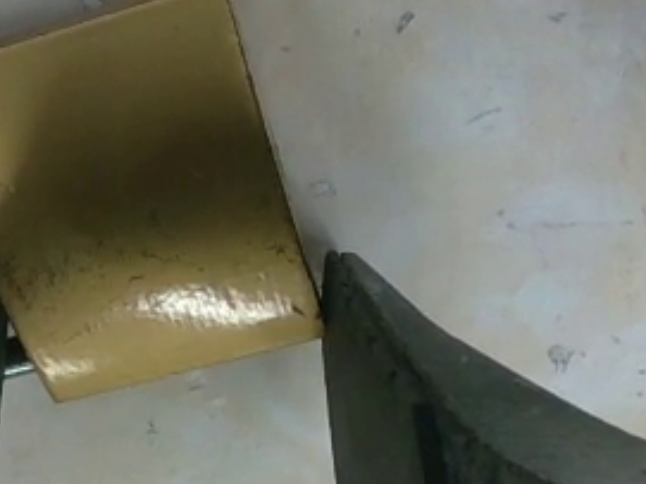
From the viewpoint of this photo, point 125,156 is 0.127 meters away.
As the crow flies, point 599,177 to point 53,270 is 0.086 meters.
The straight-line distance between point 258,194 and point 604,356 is 0.072 meters.
